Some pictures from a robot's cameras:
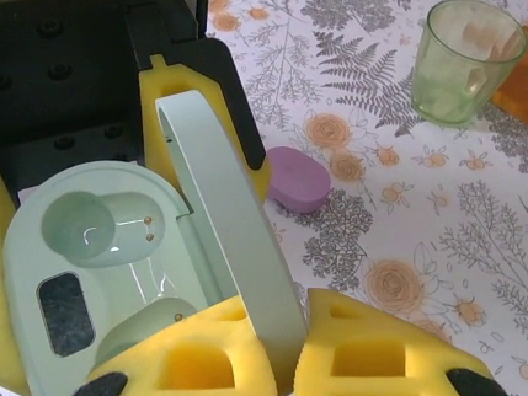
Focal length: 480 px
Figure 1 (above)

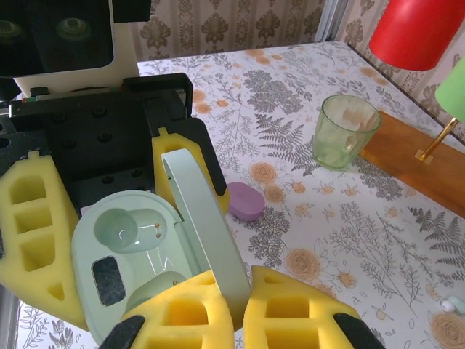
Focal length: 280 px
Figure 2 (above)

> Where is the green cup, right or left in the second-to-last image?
right
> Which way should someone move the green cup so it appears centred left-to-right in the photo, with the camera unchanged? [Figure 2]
left
